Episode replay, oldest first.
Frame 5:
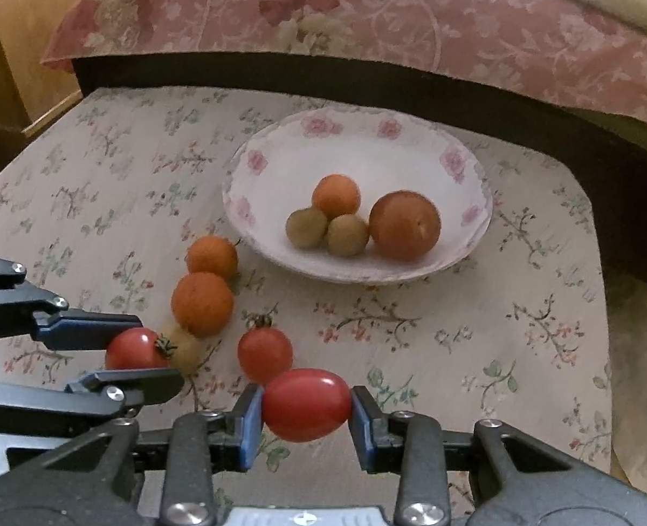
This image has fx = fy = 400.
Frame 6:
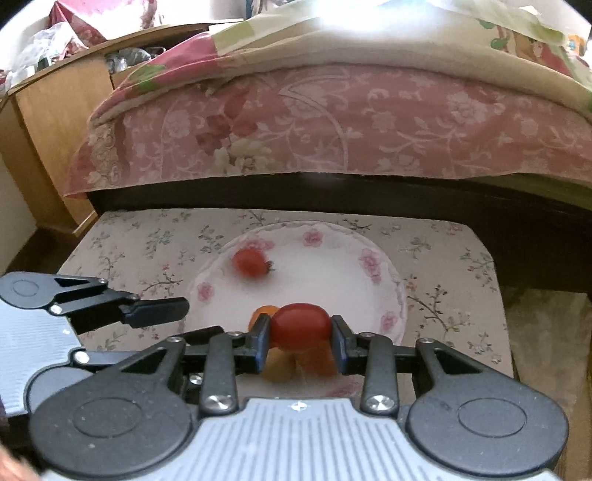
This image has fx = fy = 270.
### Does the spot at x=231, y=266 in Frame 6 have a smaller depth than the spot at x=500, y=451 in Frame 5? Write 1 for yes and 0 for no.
0

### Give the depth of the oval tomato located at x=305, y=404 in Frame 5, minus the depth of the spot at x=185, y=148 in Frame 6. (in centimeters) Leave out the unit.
-18.2

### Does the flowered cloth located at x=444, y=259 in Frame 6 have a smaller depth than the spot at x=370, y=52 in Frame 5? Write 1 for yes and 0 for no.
1

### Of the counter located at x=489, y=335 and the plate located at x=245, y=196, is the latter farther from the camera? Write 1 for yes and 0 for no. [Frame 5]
1

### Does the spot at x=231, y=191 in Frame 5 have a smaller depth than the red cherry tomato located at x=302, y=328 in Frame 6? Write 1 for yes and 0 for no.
0

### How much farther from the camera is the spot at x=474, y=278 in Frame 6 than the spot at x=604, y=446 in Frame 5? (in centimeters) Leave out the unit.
5.4

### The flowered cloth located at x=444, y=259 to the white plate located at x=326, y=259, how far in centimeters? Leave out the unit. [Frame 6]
12.0

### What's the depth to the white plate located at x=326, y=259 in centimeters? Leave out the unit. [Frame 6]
25.6

